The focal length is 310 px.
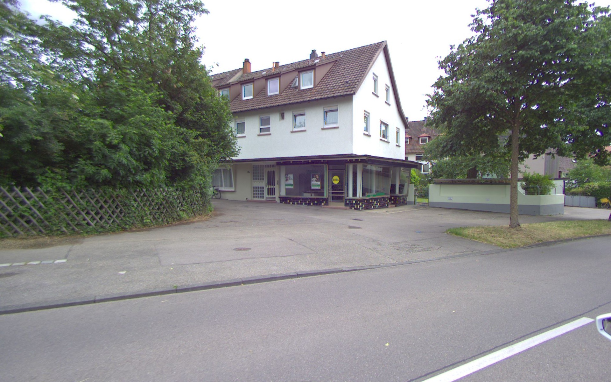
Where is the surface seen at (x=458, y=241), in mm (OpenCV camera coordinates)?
(4318, 1336, 8994)

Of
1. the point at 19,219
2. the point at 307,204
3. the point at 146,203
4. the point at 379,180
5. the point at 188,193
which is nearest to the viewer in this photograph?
the point at 19,219

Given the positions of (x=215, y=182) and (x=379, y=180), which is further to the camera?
(x=215, y=182)

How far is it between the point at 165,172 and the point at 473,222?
11697 mm

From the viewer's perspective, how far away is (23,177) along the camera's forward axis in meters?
8.40

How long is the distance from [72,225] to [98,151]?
1940 mm

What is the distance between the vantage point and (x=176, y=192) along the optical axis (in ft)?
36.3

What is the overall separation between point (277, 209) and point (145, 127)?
8059 millimetres

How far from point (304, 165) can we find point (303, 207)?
22.8ft

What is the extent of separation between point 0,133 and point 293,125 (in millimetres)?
14116

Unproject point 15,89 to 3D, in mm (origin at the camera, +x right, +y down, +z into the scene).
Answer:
(-7880, -2687, 8432)

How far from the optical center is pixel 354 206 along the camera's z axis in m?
17.6

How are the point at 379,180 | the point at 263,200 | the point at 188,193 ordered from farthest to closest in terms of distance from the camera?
the point at 379,180, the point at 263,200, the point at 188,193

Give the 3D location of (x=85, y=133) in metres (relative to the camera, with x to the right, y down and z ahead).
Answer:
(-6.12, -1.58, 8.61)

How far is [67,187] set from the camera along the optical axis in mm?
7967

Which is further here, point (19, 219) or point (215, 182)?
point (215, 182)

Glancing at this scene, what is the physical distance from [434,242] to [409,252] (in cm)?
153

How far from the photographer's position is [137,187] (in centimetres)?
971

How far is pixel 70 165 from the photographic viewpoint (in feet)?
28.5

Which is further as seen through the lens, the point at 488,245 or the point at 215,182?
the point at 215,182

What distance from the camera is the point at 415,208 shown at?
750 inches

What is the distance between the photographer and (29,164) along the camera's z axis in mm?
7832

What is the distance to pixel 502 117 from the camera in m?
11.2
